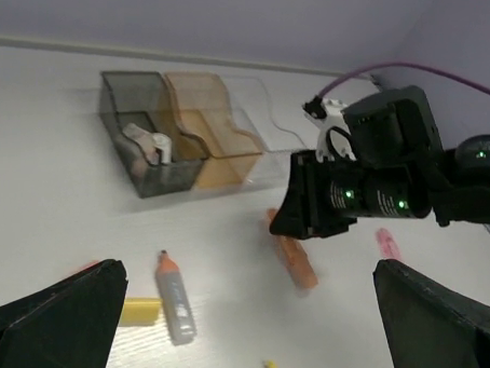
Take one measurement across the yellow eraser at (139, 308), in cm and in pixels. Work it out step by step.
True size ≈ 3.0 cm
Edges: (139, 326), (140, 297)
Apparent size = √((140 − 139)² + (326 − 297)²) = 29 px
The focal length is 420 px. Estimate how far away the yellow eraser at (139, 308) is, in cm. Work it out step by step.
Distance from the camera = focal length × true size ÷ apparent size = 420 × 3.0 ÷ 29 = 43.4 cm
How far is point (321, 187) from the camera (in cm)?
45.0
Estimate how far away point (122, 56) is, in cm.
67.1
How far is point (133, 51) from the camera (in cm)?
68.3
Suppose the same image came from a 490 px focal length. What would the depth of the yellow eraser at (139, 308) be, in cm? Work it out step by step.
Distance from the camera = focal length × true size ÷ apparent size = 490 × 3.0 ÷ 29 = 50.7 cm
